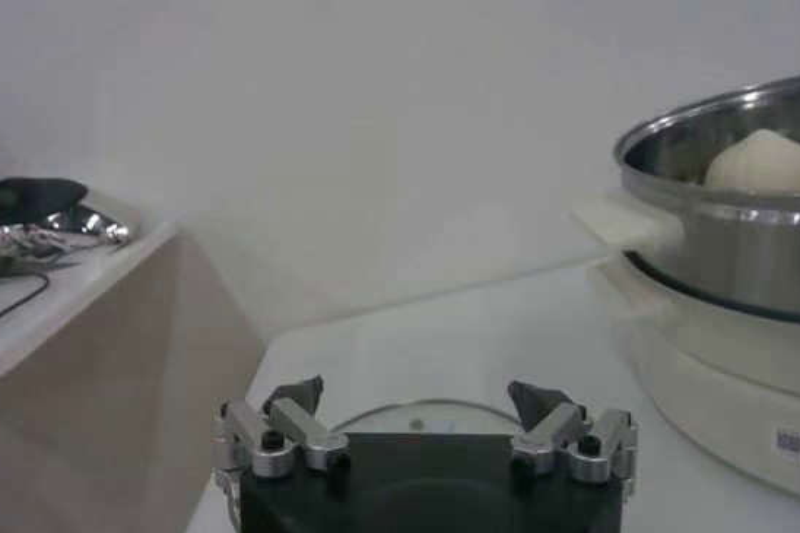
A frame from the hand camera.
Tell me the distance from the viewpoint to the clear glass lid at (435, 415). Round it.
47 centimeters
